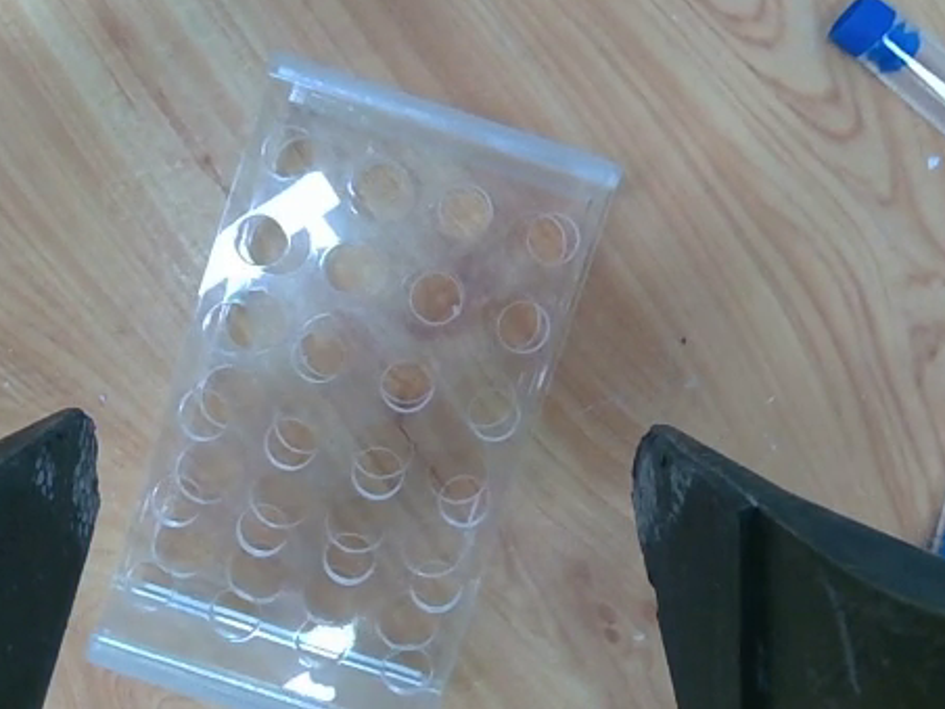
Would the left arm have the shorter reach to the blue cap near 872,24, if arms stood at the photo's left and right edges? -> no
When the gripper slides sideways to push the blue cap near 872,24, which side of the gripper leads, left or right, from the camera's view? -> right
